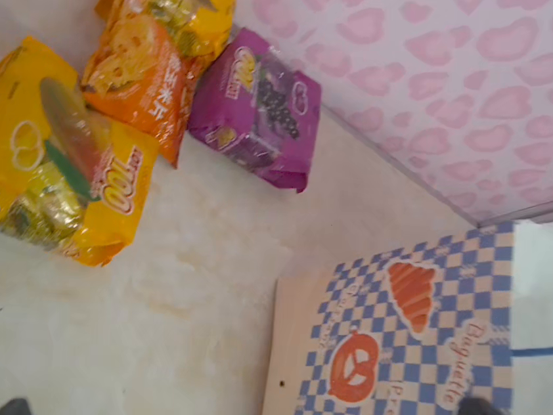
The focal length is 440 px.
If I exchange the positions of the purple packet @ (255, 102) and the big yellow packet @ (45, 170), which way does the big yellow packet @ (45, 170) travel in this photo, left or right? right
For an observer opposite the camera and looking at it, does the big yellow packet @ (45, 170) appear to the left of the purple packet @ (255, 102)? no
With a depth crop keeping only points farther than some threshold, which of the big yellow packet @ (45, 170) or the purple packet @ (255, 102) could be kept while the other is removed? the purple packet
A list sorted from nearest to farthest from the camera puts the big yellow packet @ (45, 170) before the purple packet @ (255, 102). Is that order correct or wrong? correct
